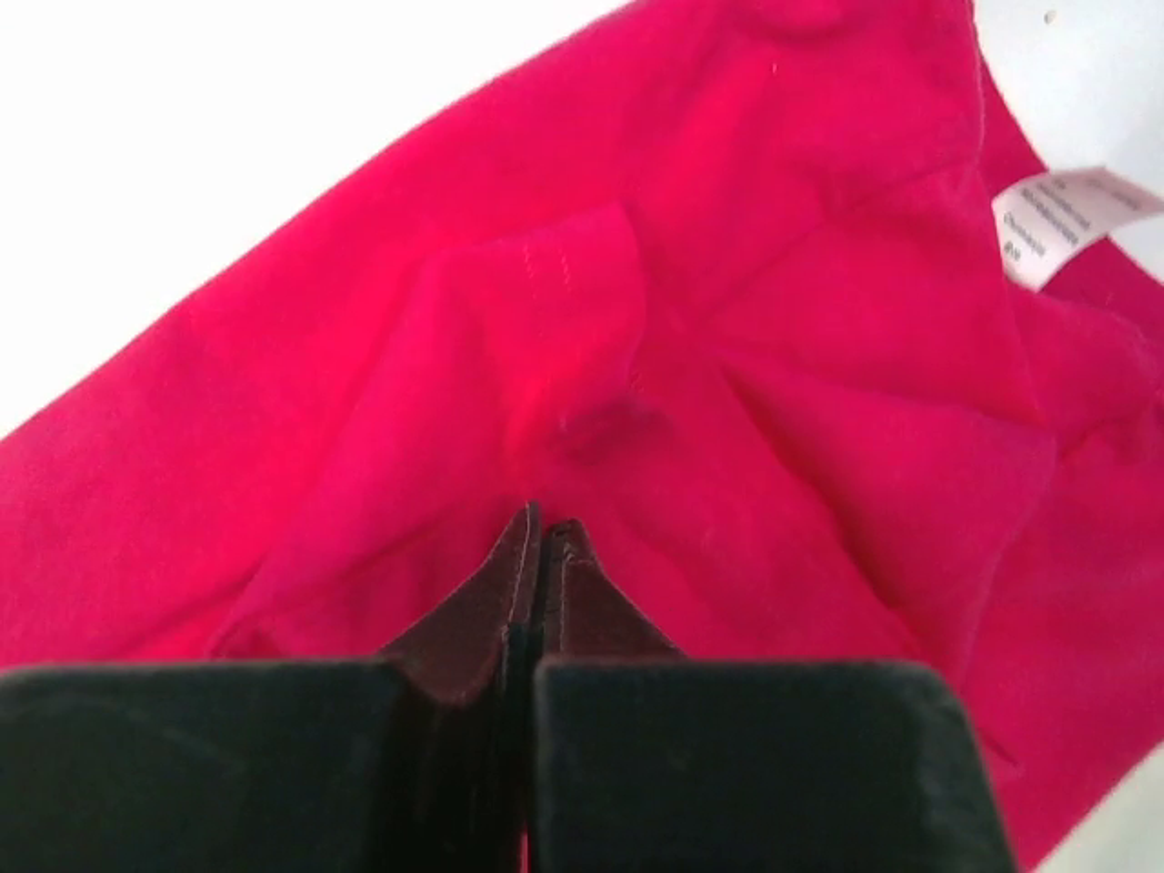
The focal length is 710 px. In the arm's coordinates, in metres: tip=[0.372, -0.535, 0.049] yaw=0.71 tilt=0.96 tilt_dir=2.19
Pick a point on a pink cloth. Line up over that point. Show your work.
Pink cloth: pixel (677, 291)
Going straight down, the gripper lands at: (554, 533)
Offset right in the image ≈ 0.028 m
Offset up in the image ≈ 0.054 m
Image right, in the arm's axes = (cos(yaw), sin(yaw)) = (cos(0.71), sin(0.71)) = (0.758, 0.652)
Image up, in the arm's axes = (-sin(yaw), cos(yaw)) = (-0.652, 0.758)
Move = offset right × image right + offset up × image up = 0.028 × (0.758, 0.652) + 0.054 × (-0.652, 0.758) = (-0.014, 0.059) m
Goal = tip + move = (0.372, -0.535) + (-0.014, 0.059) = (0.358, -0.476) m
Length of the move = √((-0.014)² + 0.059²) = 0.061 m
Already lined up (within 0.02 m)? 0.061 ≥ 0.02, so no
